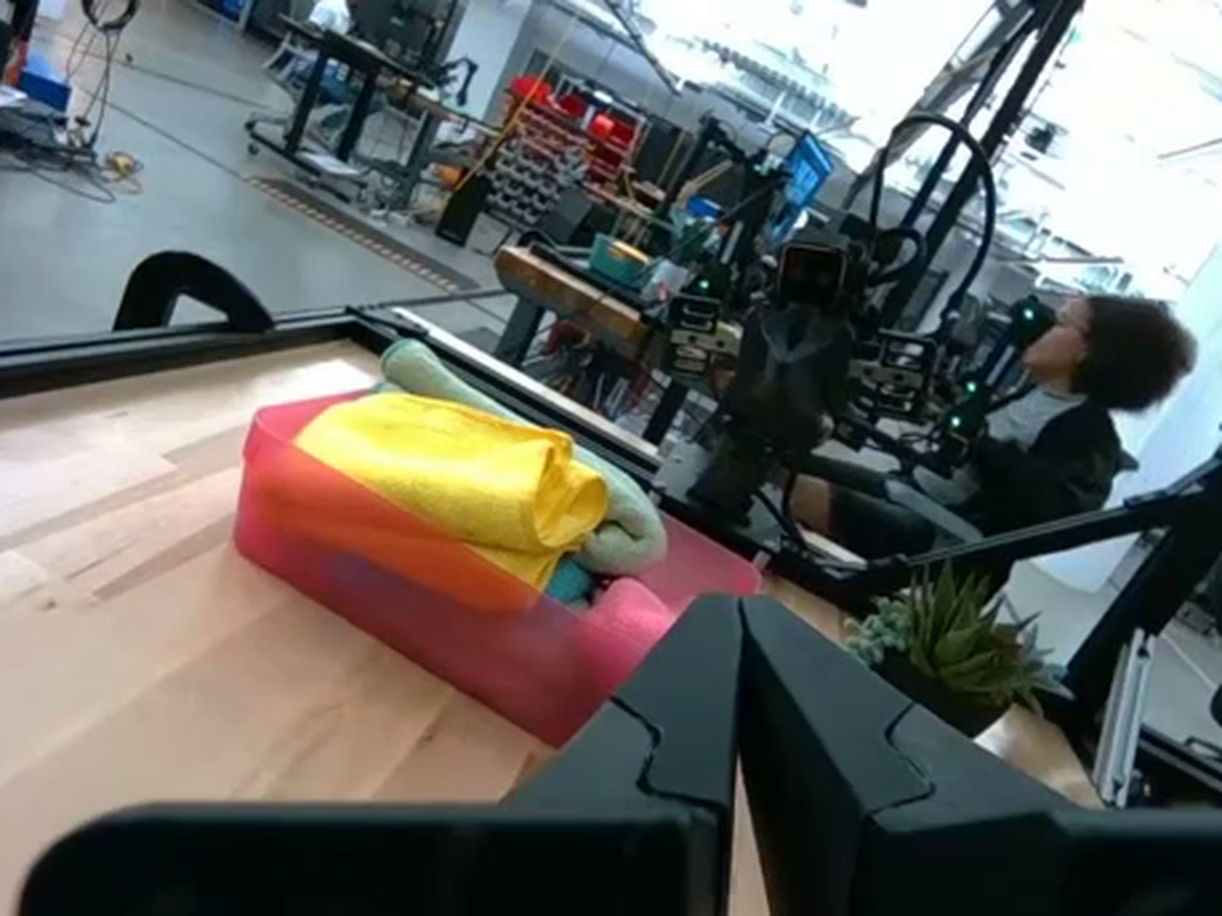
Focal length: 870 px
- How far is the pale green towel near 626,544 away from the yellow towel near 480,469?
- 10.2 cm
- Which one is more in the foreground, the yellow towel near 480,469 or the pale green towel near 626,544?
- The yellow towel
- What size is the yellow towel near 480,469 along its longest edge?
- 13.7 cm
